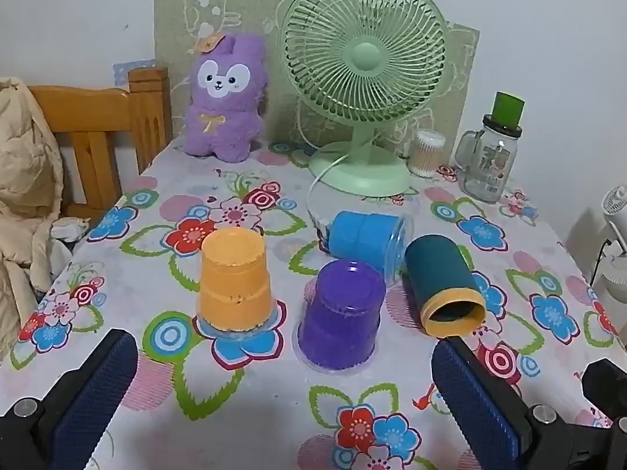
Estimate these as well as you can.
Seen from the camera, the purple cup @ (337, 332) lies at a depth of twenty-six centimetres.
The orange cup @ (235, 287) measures six centimetres across.
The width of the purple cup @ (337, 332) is six centimetres.
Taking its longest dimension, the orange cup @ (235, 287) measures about nine centimetres.
